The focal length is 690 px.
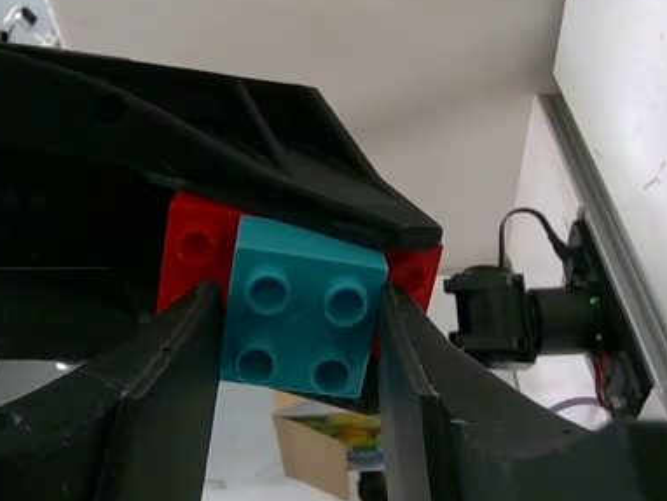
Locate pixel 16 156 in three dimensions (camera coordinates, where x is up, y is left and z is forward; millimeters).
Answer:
(25, 83, 176)

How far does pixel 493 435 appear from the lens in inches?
2.71

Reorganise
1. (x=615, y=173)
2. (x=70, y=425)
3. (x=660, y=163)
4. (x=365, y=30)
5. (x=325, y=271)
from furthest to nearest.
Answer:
(x=365, y=30) > (x=615, y=173) > (x=660, y=163) > (x=325, y=271) > (x=70, y=425)

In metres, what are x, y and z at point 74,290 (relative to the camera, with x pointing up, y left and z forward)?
(-0.010, 0.066, 0.174)

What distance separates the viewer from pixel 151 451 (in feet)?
0.287

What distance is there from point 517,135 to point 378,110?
17.9cm

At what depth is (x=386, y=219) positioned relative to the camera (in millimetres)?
145

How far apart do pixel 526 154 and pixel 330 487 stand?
1.846 feet

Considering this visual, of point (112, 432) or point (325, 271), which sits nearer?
point (112, 432)

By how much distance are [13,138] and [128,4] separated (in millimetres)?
614

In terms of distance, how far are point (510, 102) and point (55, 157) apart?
0.704 m

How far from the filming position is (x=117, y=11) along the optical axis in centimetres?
71.4

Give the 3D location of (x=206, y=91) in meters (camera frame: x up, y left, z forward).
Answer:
(0.044, 0.035, 0.188)

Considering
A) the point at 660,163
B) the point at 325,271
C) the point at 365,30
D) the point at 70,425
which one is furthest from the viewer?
the point at 365,30

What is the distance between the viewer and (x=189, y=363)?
0.110 metres

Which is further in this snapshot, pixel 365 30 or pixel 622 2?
pixel 365 30

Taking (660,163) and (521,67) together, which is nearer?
(660,163)

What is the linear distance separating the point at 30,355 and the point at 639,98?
498 millimetres

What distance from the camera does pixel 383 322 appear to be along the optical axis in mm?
126

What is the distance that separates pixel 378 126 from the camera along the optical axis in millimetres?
830

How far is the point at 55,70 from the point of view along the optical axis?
157 mm

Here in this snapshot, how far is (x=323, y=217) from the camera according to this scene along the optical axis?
14.8cm

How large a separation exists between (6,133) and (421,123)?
70.4 centimetres
